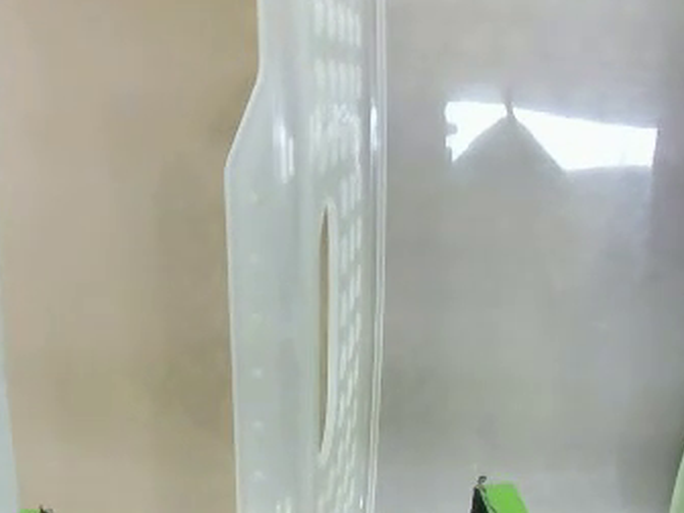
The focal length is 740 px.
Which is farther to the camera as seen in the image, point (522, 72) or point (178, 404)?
point (178, 404)

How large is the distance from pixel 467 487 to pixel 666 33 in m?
0.137

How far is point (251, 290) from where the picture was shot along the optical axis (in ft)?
0.370

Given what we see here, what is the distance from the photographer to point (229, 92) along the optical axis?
0.186 meters

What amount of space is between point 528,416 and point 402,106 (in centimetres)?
9.2

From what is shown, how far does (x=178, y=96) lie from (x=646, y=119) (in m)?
0.122

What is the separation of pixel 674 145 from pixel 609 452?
0.088m

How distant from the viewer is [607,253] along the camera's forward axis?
0.616ft

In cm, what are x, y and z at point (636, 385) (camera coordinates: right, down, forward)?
(8.4, 3.5, 19.6)

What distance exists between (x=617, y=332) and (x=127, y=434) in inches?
5.79

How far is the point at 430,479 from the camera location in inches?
8.22

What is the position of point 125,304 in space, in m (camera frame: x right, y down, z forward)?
(-0.062, 0.014, 0.204)

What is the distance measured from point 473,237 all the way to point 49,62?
0.124m

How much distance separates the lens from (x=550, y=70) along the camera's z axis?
0.178 meters

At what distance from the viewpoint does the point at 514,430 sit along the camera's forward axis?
203mm

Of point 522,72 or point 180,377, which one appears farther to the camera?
point 180,377

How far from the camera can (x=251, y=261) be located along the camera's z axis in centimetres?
11.2

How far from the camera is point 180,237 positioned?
0.646ft

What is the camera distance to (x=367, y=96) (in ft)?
0.603

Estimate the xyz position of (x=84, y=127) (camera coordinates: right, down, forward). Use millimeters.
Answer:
(-70, -36, 192)
